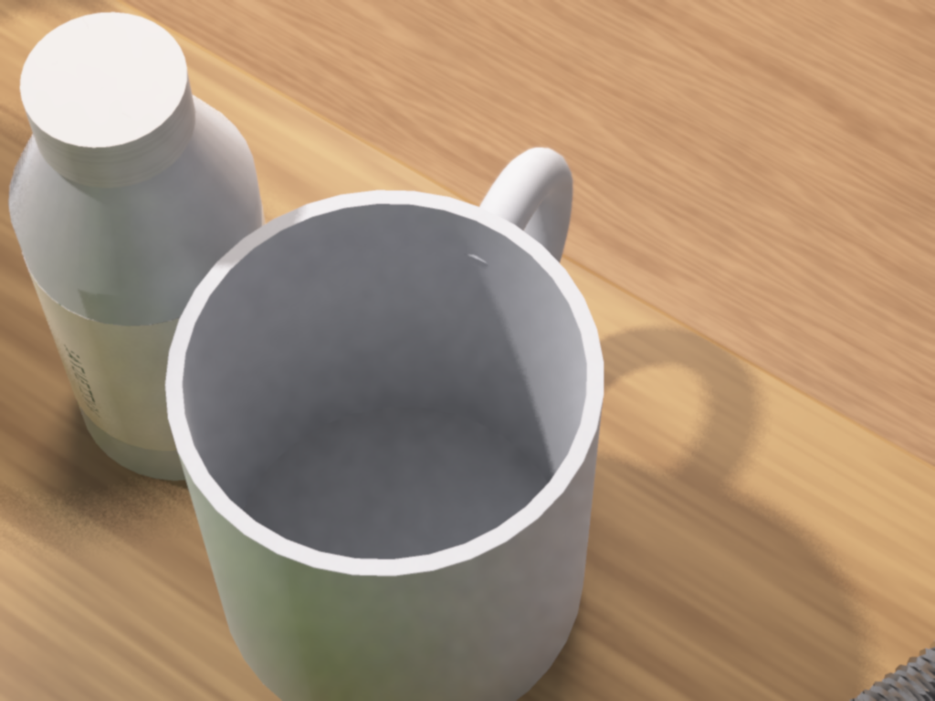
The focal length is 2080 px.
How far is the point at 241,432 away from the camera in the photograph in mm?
437

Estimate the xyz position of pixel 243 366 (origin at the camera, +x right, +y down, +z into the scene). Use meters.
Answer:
(-0.045, 0.003, 0.420)

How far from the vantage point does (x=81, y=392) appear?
0.445 m

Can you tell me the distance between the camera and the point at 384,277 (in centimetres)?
42.1

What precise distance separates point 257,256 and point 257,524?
57 millimetres

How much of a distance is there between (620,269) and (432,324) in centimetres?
81.5

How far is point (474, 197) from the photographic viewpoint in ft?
4.162

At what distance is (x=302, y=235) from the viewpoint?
0.399 m

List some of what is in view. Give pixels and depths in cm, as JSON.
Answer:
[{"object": "mug", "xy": [395, 440], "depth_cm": 46.6}]

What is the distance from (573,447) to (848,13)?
1.017m

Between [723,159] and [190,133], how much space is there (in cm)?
92.5

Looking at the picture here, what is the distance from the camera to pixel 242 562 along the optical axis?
37.9 cm

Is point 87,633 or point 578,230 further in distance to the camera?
point 578,230

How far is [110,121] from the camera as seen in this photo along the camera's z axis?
1.216ft

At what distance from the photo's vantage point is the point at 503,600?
38.5cm

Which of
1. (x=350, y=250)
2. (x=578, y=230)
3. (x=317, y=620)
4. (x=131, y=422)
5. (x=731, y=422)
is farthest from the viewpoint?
(x=578, y=230)

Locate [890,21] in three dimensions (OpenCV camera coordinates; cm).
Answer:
(27.0, -21.0, 133.2)

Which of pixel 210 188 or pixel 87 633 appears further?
pixel 87 633
